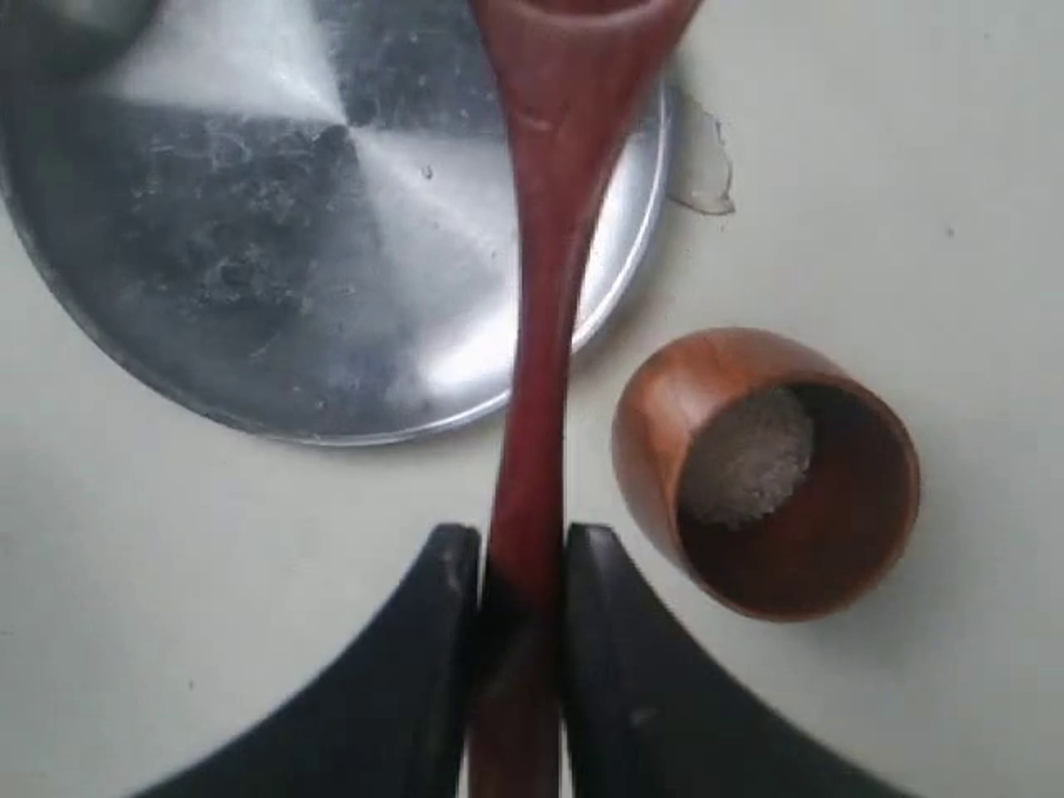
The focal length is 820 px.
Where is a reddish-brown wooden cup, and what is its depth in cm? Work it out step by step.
Pixel: (803, 561)
Endpoints: (647, 362), (882, 576)
Span in pixels = sqrt((882 - 647)**2 + (576 - 362)**2) = 318 px
True span ~ 8.5 cm
Distance from the camera = focal length * true span / span in pixels = 820 * 8.5 / 318 = 21.9 cm
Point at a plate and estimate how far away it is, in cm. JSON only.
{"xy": [263, 206], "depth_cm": 26.4}
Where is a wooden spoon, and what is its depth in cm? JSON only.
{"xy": [577, 65], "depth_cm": 9.4}
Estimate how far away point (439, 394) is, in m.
0.269
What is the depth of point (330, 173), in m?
0.264
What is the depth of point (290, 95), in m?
0.260
